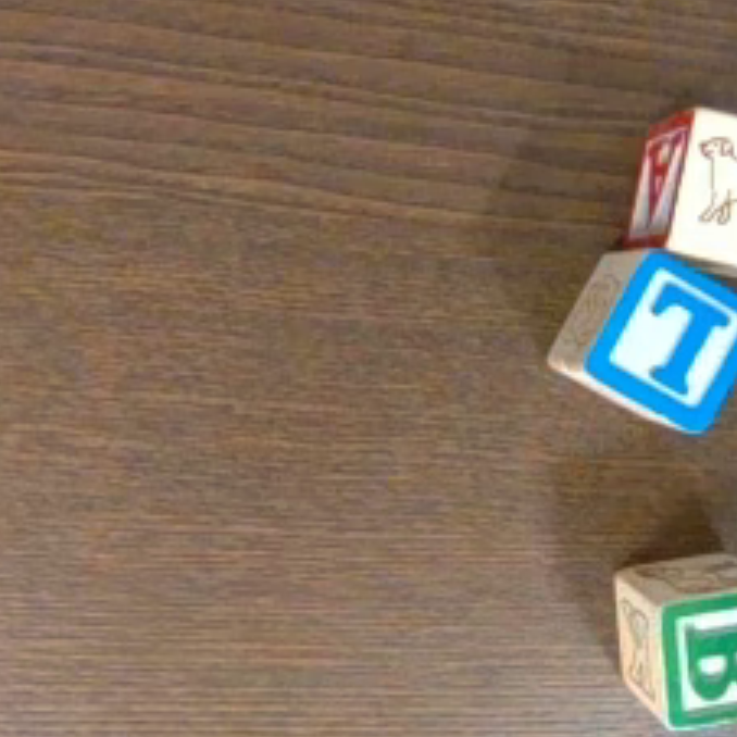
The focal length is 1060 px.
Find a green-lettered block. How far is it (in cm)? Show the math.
Pixel: (702, 604)
Edge pixels: (693, 560), (720, 721)
Apparent size = √((720 - 693)² + (721 - 560)²) = 163 px
Real size ≈ 3.7 cm
Distance = focal length · real size / apparent size = 1060 · 3.7 / 163 = 24.1 cm
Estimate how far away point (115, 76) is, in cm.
23.3
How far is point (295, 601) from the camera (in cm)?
25.3
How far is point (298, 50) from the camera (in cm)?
23.7
